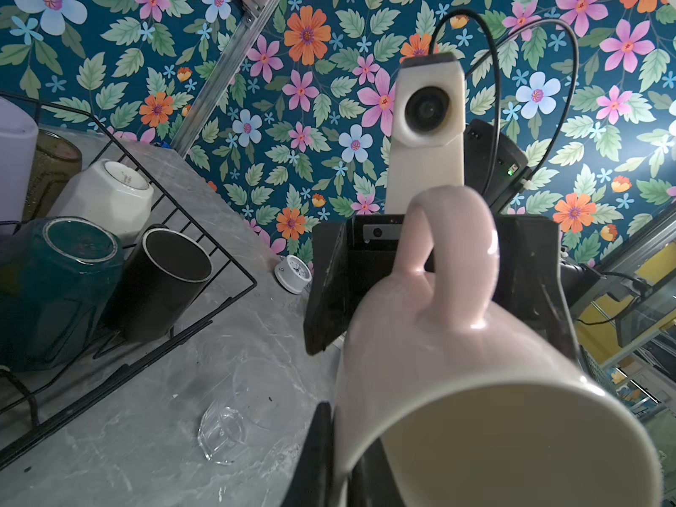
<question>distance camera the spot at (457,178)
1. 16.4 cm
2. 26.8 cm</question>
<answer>1.</answer>
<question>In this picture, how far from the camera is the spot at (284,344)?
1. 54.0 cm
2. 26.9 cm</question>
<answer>1.</answer>
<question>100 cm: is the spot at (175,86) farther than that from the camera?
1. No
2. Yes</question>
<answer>1.</answer>
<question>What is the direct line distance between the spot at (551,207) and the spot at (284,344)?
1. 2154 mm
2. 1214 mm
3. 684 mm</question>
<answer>3.</answer>
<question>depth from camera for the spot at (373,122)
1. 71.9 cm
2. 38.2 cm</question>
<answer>1.</answer>
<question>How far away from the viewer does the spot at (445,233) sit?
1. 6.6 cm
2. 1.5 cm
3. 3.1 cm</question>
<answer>1.</answer>
